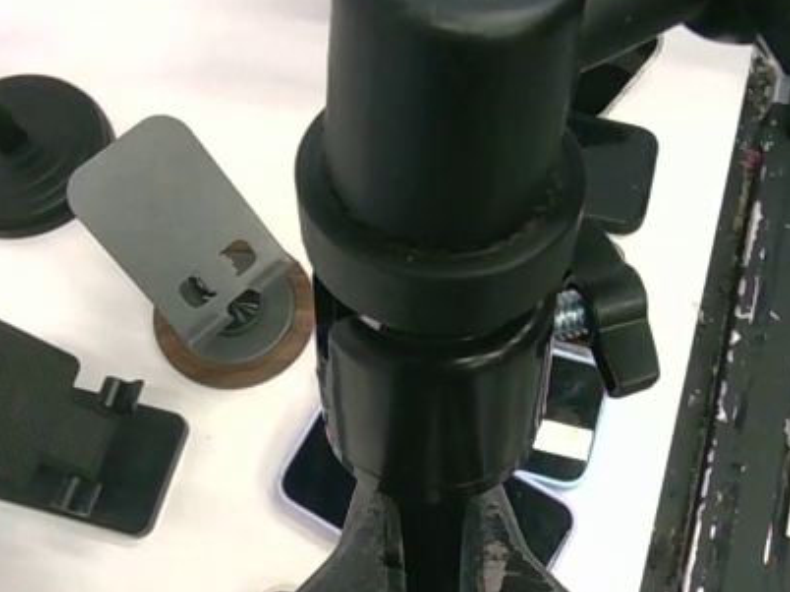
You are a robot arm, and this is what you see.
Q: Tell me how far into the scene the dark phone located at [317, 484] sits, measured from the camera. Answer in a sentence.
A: In this image, the depth of the dark phone located at [317, 484] is roughly 448 mm.
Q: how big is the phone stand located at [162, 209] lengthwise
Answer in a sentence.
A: The estimated length of the phone stand located at [162, 209] is 147 mm.
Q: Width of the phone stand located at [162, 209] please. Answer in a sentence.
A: The phone stand located at [162, 209] is roughly 66 mm across.
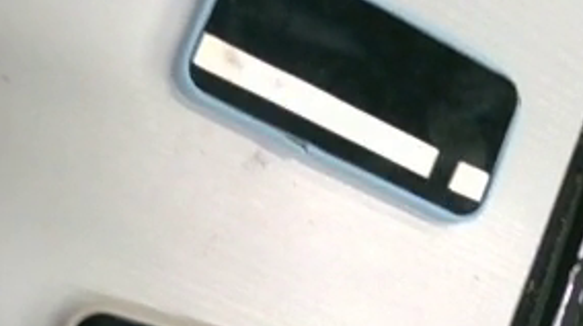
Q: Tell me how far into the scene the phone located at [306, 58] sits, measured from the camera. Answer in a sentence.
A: In this image, the depth of the phone located at [306, 58] is roughly 375 mm.
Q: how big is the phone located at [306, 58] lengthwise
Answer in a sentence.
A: The estimated length of the phone located at [306, 58] is 147 mm.
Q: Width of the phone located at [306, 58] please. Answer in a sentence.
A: The phone located at [306, 58] is roughly 69 mm across.
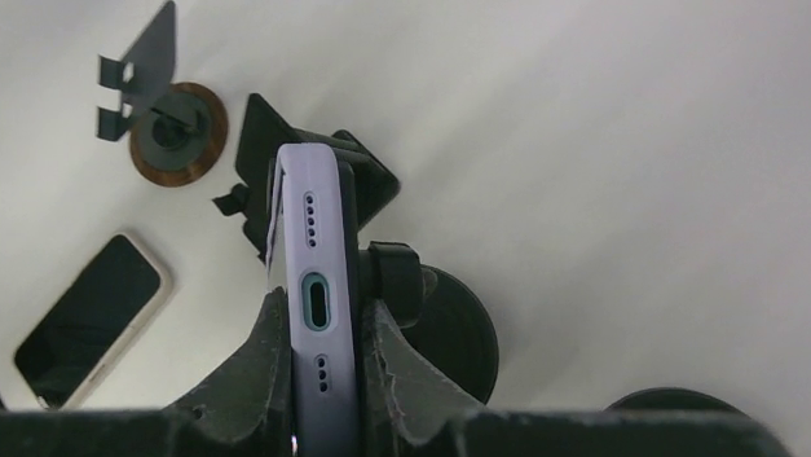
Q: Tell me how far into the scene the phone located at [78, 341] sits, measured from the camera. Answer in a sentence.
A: In this image, the depth of the phone located at [78, 341] is roughly 455 mm.
